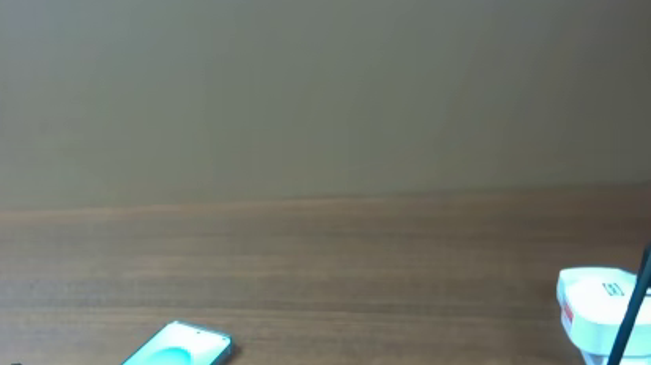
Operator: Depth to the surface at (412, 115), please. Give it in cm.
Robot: 59.6 centimeters
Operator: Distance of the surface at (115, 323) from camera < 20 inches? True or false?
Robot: true
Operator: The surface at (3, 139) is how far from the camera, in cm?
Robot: 65.7 centimeters
